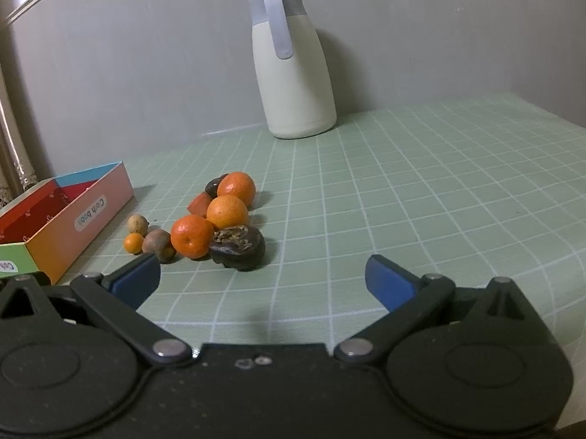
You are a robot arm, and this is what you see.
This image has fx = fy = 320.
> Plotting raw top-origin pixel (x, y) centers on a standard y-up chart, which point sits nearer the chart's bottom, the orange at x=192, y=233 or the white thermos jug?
the white thermos jug
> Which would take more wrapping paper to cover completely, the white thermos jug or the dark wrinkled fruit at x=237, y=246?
the white thermos jug
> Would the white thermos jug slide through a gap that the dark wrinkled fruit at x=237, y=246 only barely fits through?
no
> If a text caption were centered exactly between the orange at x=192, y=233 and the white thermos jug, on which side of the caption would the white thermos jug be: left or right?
right
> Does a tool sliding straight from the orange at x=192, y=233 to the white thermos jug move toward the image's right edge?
yes
